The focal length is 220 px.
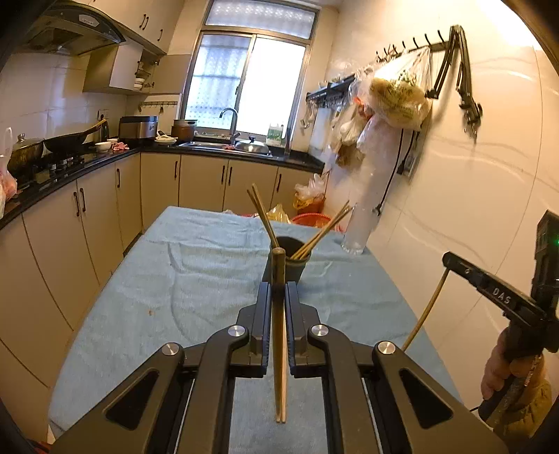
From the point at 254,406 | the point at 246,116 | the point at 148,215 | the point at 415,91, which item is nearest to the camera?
the point at 254,406

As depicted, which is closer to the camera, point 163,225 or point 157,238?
point 157,238

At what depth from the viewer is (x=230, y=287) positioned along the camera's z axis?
418 millimetres

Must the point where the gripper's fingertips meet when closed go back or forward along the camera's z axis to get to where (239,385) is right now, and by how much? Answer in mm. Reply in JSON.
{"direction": "forward", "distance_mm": 112}

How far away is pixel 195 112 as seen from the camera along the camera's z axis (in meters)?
1.803

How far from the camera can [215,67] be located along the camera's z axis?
5.278ft

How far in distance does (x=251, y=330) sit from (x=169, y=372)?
37mm

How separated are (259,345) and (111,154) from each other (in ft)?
4.994

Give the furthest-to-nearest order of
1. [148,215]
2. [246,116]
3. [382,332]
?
[246,116], [148,215], [382,332]

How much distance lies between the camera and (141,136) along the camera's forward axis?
1.248 m

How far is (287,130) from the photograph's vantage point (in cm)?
193.6

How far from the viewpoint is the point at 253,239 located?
601 millimetres

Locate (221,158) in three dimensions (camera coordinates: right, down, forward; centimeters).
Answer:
(-40.4, -53.5, 143.9)

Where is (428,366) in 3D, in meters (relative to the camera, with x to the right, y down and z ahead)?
(0.309, 0.275, 0.294)

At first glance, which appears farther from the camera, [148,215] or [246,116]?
[246,116]

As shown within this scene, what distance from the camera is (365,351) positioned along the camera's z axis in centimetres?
6.7

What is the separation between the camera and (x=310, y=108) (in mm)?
1709

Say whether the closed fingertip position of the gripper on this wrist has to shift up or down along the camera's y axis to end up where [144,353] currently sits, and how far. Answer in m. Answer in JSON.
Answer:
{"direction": "down", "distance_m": 0.144}

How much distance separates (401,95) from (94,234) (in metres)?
1.571

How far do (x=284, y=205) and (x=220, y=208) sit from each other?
1.632 ft

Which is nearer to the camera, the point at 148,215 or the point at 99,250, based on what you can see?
the point at 99,250

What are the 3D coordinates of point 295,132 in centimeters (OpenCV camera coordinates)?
(16.1, -95.4, 188.9)

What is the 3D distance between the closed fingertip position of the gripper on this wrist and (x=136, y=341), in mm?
281

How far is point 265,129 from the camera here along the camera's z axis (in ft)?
6.428

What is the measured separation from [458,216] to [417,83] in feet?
1.474

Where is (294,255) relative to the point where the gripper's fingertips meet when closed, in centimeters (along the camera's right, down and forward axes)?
(3.3, 1.0, 29.2)

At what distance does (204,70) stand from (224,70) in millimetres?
206
